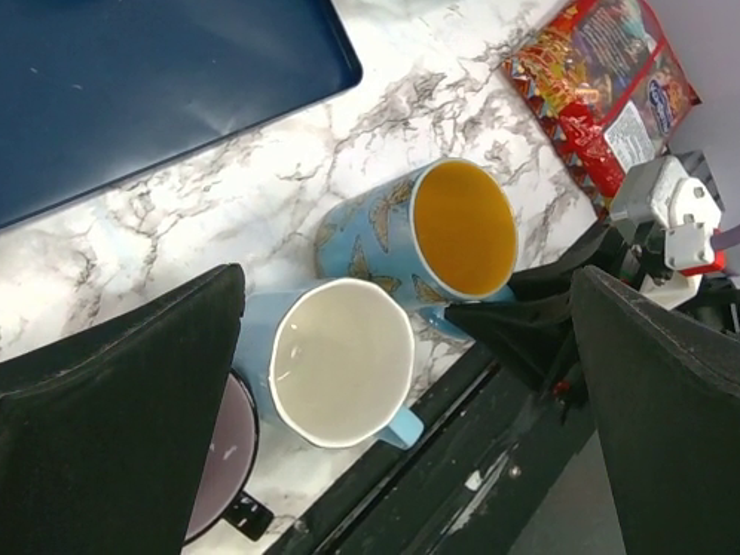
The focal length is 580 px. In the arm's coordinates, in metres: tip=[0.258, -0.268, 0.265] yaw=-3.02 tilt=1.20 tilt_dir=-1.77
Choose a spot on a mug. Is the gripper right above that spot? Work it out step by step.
Mug: pixel (326, 347)
Going straight down, the gripper lands at: (157, 310)
Offset right in the image ≈ 0.083 m
Offset up in the image ≈ -0.022 m
Image right, in the arm's axes = (cos(yaw), sin(yaw)) = (cos(-3.02), sin(-3.02)) = (-0.993, -0.121)
Image up, in the arm's axes = (-sin(yaw), cos(yaw)) = (0.121, -0.993)
Move = offset right × image right + offset up × image up = 0.083 × (-0.993, -0.121) + (-0.022) × (0.121, -0.993) = (-0.085, 0.012) m
New position = tip + move = (0.258, -0.268) + (-0.085, 0.012) = (0.173, -0.256) m
Length of the move = √((-0.085)² + 0.012²) = 0.086 m
Lined up (within 0.02 m)? 0.086 ≥ 0.02, so no
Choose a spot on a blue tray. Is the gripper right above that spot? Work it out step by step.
Blue tray: pixel (101, 71)
Going straight down, the gripper lands at: (157, 310)
Offset right in the image ≈ -0.044 m
Offset up in the image ≈ 0.136 m
Image right, in the arm's axes = (cos(yaw), sin(yaw)) = (cos(-3.02), sin(-3.02)) = (-0.993, -0.121)
Image up, in the arm's axes = (-sin(yaw), cos(yaw)) = (0.121, -0.993)
Move = offset right × image right + offset up × image up = -0.044 × (-0.993, -0.121) + 0.136 × (0.121, -0.993) = (0.060, -0.130) m
New position = tip + move = (0.258, -0.268) + (0.060, -0.130) = (0.318, -0.398) m
Length of the move = √(0.060² + (-0.130)²) = 0.143 m
Lined up (within 0.02 m)? 0.143 ≥ 0.02, so no
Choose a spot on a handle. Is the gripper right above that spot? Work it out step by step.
Handle: pixel (404, 428)
Going straight down, the gripper lands at: (157, 310)
Offset right in the image ≈ 0.110 m
Offset up in the image ≈ -0.065 m
Image right, in the arm's axes = (cos(yaw), sin(yaw)) = (cos(-3.02), sin(-3.02)) = (-0.993, -0.121)
Image up, in the arm's axes = (-sin(yaw), cos(yaw)) = (0.121, -0.993)
Move = offset right × image right + offset up × image up = 0.110 × (-0.993, -0.121) + (-0.065) × (0.121, -0.993) = (-0.117, 0.051) m
New position = tip + move = (0.258, -0.268) + (-0.117, 0.051) = (0.141, -0.217) m
Length of the move = √((-0.117)² + 0.051²) = 0.128 m
Lined up (within 0.02 m)? 0.128 ≥ 0.02, so no
